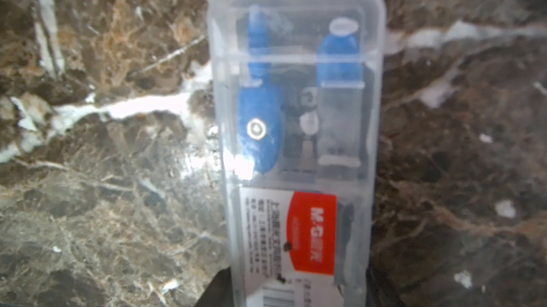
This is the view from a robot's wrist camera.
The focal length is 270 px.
[request] Need to know how long the red label at pixel (312, 208) is before moving on. Measure in cm. No need to be exact.
[reply] 2 centimetres
[request] Let me know whether the red label at pixel (312, 208) exceeds 3 centimetres in width.
A: No
B: Yes
[reply] A
